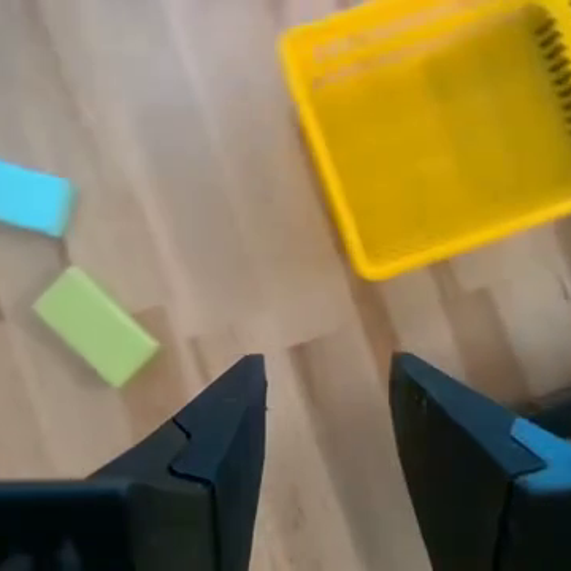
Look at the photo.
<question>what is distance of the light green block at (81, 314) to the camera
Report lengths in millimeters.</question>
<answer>Roughly 260mm from the viewpoint.</answer>
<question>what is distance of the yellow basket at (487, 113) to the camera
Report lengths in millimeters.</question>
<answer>Roughly 277mm from the viewpoint.</answer>
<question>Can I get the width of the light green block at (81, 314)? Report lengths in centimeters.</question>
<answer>About 3cm.</answer>
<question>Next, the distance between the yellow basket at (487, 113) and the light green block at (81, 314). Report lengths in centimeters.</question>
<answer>Somewhere around 24cm.</answer>
